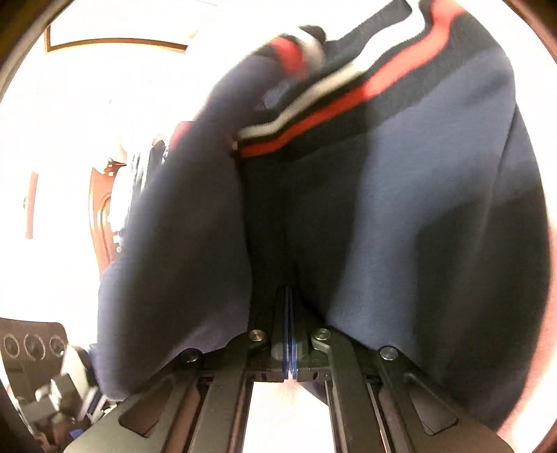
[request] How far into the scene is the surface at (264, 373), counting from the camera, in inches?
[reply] Around 2.8 in.
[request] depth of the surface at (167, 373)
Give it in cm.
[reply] Depth: 6.2 cm.
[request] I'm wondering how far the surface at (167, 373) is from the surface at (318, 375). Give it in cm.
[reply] Estimated: 6.0 cm.
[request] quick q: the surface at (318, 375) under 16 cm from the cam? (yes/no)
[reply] yes
